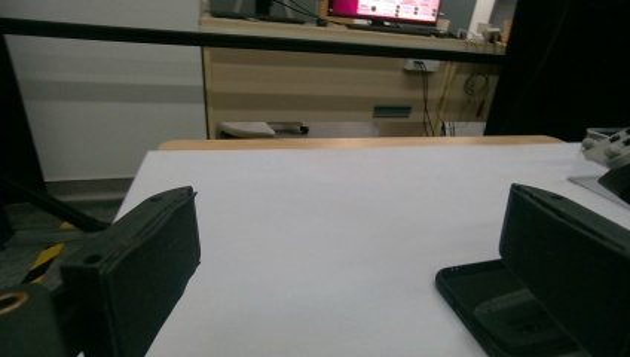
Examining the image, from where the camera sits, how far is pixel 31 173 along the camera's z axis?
1.103 meters

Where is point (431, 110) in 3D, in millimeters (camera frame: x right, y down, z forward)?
(619, -363, 1721)

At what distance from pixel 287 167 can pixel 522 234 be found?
34.3cm

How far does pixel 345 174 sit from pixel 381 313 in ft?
0.699

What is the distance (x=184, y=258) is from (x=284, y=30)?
139.5cm

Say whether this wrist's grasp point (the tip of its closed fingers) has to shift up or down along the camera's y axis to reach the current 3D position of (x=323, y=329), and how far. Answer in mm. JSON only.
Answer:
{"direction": "down", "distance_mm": 89}

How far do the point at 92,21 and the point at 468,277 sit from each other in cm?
141.1

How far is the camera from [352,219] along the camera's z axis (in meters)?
0.321

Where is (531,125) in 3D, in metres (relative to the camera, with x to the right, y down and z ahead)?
(0.929, -0.229, 1.382)

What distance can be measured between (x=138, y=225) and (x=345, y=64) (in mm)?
1535

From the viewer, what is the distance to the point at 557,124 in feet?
4.115

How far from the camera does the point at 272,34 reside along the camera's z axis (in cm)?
131.6

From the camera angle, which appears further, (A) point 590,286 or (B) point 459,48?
(B) point 459,48

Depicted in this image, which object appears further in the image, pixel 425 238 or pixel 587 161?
pixel 587 161

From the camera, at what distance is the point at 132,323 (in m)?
0.063

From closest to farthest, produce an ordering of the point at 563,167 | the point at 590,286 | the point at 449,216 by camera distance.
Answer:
1. the point at 590,286
2. the point at 449,216
3. the point at 563,167

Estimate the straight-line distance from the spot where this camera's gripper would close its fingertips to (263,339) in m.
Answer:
0.128

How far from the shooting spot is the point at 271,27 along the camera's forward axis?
1316 millimetres

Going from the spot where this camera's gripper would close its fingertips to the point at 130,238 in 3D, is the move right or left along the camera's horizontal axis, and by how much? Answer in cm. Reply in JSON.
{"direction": "left", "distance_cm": 4.7}

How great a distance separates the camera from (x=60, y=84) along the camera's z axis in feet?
3.978

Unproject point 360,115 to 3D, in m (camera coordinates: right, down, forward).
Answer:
(0.225, -0.321, 1.637)

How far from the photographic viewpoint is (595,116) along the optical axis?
1103 millimetres

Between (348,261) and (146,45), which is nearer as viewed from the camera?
(348,261)

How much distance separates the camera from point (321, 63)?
4.808ft

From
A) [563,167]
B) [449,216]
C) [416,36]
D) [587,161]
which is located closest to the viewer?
[449,216]

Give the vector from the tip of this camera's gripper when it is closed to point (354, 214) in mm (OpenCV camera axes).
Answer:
(30, 29, 215)
